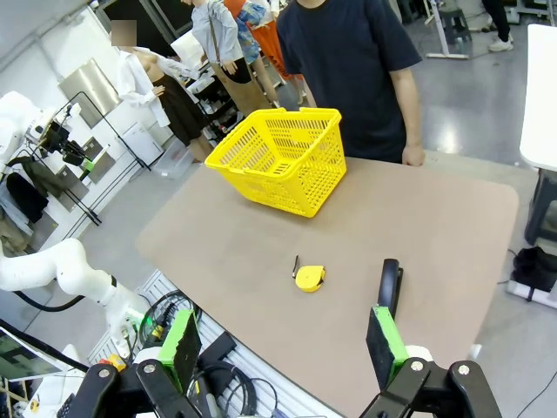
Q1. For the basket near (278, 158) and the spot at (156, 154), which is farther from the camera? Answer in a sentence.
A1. The spot at (156, 154) is the farther one.

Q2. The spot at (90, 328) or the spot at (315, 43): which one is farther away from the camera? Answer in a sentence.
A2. The spot at (90, 328) is further away.

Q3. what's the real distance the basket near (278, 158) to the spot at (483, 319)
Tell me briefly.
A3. Somewhere around 0.79 meters.

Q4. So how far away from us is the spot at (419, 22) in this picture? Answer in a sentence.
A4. It's 3.68 meters away.

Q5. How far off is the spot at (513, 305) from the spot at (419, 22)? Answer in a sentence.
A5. That's roughly 4.22 meters.

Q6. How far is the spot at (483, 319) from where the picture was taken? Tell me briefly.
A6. About 0.45 meters from the camera.

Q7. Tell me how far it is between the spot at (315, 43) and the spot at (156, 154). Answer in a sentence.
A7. I get 3.92 meters.

